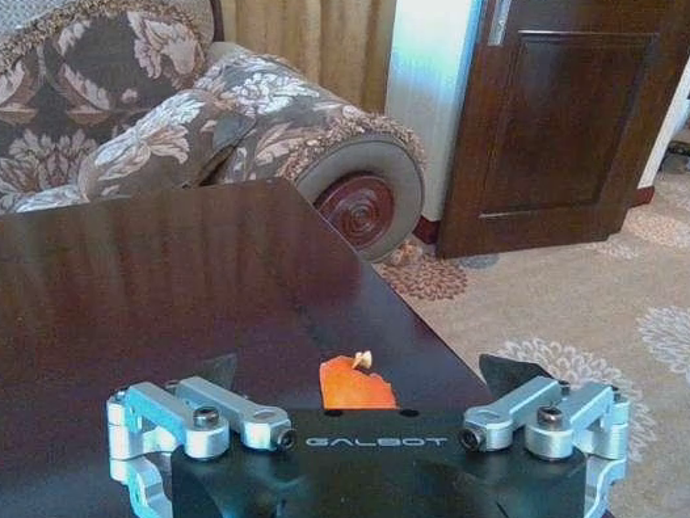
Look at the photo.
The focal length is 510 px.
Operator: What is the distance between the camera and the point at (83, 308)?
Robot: 12 inches
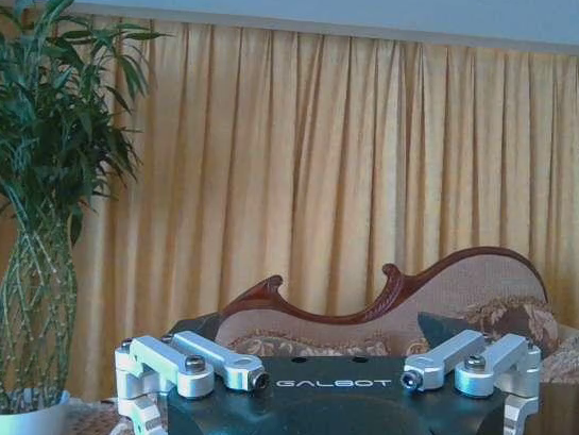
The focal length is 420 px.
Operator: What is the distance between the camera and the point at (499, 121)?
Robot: 106 inches
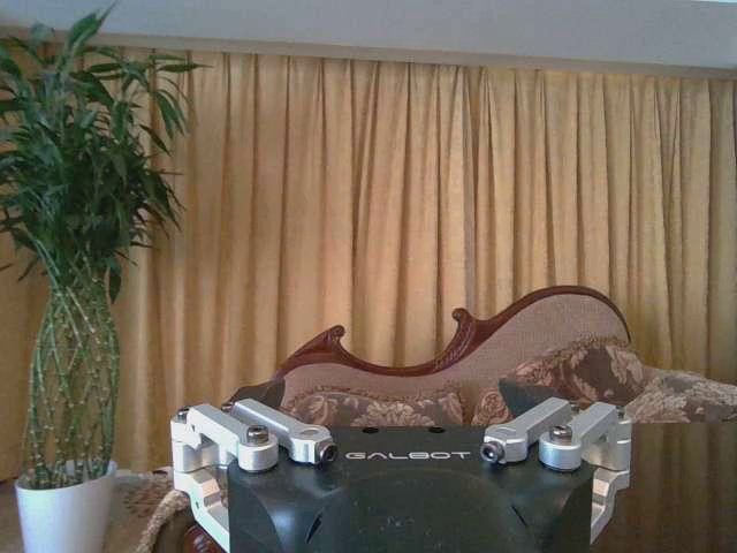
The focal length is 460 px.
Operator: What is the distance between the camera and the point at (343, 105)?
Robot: 100 inches
